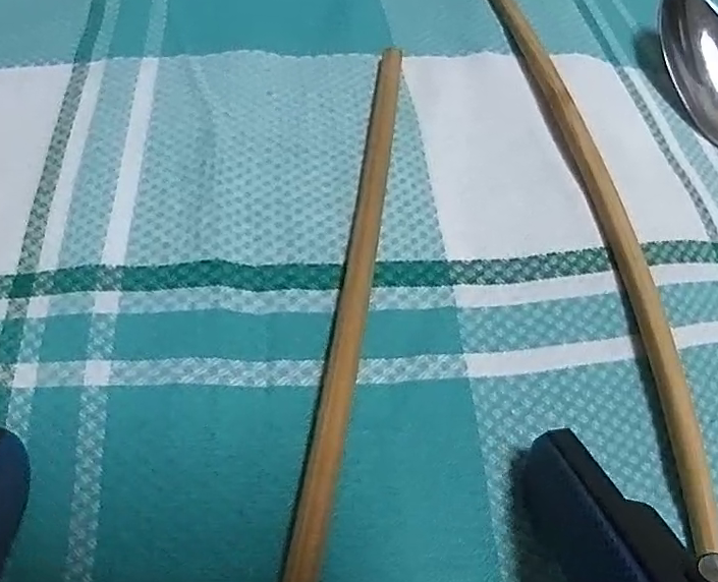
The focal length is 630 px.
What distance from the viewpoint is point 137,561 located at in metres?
0.097

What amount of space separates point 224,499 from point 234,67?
118 mm

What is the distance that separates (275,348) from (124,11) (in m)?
0.131

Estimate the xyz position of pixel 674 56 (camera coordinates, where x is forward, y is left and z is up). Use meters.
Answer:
(0.178, -0.106, 0.074)

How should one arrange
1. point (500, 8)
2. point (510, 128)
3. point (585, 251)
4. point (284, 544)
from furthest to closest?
point (500, 8) → point (510, 128) → point (585, 251) → point (284, 544)

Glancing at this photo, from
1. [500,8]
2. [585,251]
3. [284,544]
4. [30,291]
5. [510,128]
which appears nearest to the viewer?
[284,544]

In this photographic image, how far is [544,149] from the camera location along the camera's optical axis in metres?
0.162

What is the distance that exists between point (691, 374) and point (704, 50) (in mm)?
112

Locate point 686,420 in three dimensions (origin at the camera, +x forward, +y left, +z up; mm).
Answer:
(118, -70, -27)

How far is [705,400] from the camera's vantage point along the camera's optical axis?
0.125 m

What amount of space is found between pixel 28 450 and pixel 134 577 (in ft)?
0.106

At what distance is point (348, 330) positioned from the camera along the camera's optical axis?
12.4 cm

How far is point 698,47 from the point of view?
174 mm

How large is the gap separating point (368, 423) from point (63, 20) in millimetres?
161

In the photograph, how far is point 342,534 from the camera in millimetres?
105

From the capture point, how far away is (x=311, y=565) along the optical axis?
100 mm

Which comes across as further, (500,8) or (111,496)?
(500,8)

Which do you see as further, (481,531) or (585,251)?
(585,251)

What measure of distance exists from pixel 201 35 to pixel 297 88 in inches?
1.52

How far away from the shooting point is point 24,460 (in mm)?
101

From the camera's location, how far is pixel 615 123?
17.1 cm

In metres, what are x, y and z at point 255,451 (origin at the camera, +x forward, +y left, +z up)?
(0.111, 0.018, -0.029)

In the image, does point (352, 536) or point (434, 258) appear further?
point (434, 258)
